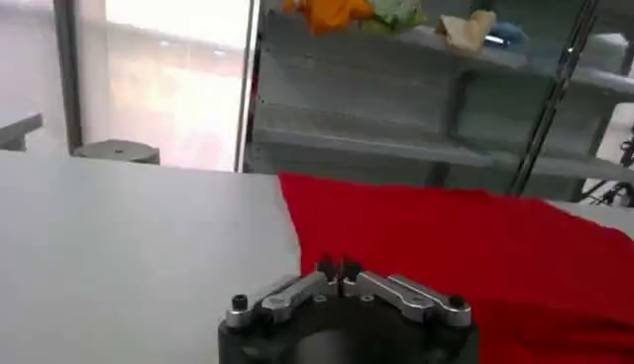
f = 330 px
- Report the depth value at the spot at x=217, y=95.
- About 56.8 inches.
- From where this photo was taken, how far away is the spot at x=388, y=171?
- About 60.0 inches.
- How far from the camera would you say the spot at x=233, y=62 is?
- About 55.2 inches.
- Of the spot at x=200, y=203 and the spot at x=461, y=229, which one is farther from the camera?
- The spot at x=461, y=229.
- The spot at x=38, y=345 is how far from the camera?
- About 6.9 inches.
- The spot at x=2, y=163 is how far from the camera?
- About 14.0 inches.
